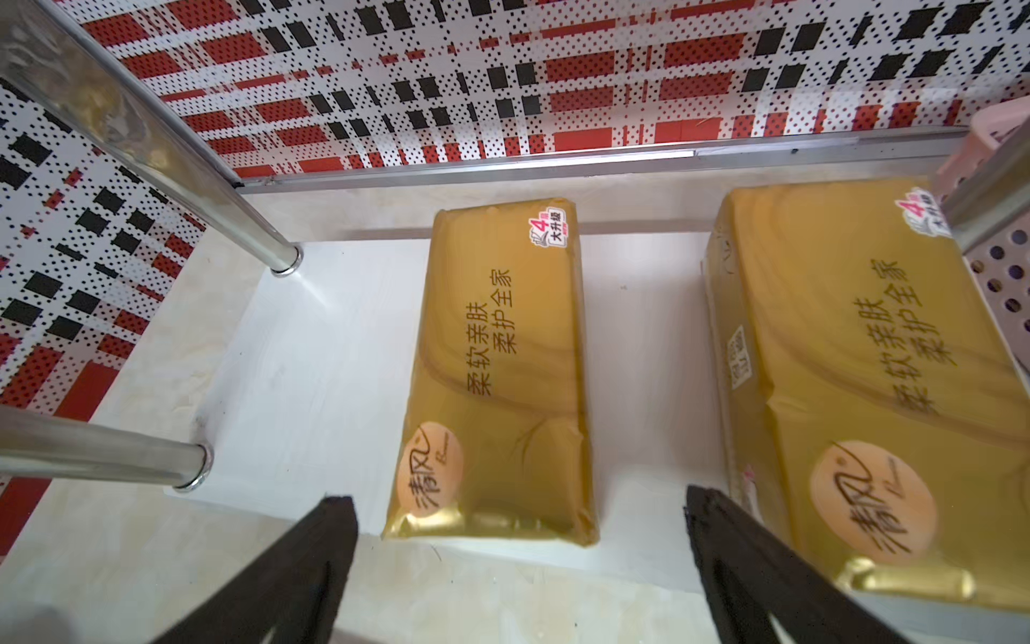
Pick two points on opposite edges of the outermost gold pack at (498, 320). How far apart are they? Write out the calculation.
Actual size ~ 14.6 cm
Endpoints: (490, 536), (503, 203)
Size in pixels = sqrt((503 - 490)**2 + (536 - 203)**2) = 333 px
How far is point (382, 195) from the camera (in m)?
0.44
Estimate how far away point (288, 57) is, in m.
0.39
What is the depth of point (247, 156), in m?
0.52
